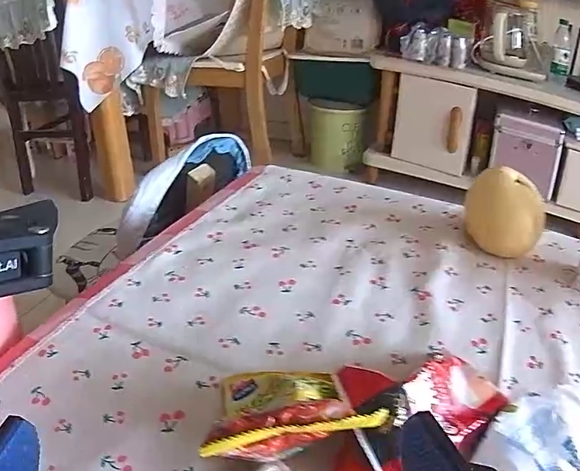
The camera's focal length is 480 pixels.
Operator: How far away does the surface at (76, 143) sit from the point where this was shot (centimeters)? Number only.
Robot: 146.2
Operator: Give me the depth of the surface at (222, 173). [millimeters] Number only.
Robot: 654
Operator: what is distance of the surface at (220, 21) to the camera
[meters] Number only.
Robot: 1.325
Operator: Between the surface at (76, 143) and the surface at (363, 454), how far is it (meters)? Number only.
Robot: 1.512
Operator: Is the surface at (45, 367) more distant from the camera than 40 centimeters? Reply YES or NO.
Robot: NO.
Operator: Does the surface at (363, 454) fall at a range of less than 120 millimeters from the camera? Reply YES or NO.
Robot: NO.
